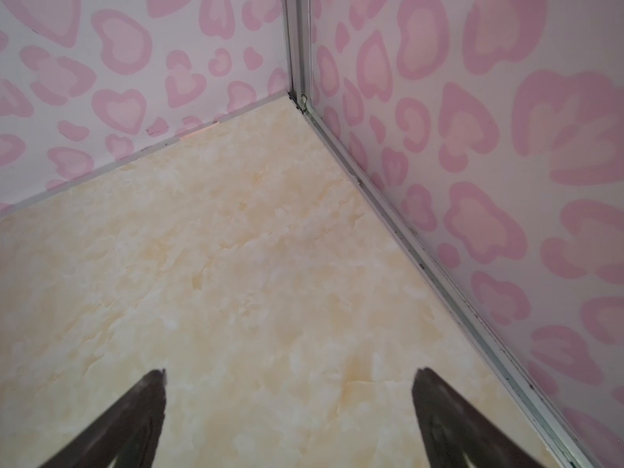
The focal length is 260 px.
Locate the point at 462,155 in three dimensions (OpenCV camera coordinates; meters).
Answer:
(0.147, -0.073, 0.276)

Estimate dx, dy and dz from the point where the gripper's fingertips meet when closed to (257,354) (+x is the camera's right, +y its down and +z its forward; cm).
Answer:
(-4.9, 7.0, 18.2)

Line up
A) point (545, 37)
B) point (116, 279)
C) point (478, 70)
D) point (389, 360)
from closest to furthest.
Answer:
point (545, 37) < point (478, 70) < point (389, 360) < point (116, 279)

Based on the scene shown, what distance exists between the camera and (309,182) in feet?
1.24

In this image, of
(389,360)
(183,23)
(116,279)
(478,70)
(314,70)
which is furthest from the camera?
(314,70)

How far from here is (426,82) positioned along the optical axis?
0.906 feet

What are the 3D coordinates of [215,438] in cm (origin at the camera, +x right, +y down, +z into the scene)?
(-9.3, 18.3, 24.3)

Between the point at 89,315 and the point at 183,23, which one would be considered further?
the point at 183,23

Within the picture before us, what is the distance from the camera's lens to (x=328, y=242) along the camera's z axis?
1.099 ft

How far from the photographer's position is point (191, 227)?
1.137ft

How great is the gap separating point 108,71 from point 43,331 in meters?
0.33

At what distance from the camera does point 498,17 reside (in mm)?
202

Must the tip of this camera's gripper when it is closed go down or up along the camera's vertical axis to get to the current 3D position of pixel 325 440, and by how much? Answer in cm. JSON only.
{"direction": "down", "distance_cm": 12.8}

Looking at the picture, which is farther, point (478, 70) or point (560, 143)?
point (478, 70)

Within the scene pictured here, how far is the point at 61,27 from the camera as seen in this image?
0.29 metres

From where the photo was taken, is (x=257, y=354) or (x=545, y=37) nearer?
(x=545, y=37)

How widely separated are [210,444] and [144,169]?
0.37 meters

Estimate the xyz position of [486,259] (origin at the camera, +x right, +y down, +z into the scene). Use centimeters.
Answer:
(18.6, 2.6, 30.3)

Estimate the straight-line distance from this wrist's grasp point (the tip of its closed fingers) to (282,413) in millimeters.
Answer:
196

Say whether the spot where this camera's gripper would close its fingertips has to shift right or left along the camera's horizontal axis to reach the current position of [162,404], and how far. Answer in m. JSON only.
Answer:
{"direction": "left", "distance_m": 0.043}

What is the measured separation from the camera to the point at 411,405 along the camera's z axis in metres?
0.26

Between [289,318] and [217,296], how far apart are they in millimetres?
90

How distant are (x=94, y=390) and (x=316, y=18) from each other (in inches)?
20.74

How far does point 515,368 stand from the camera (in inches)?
12.26

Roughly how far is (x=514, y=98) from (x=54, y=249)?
1.758ft

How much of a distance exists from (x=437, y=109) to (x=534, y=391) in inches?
11.66

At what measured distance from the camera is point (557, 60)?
0.610ft
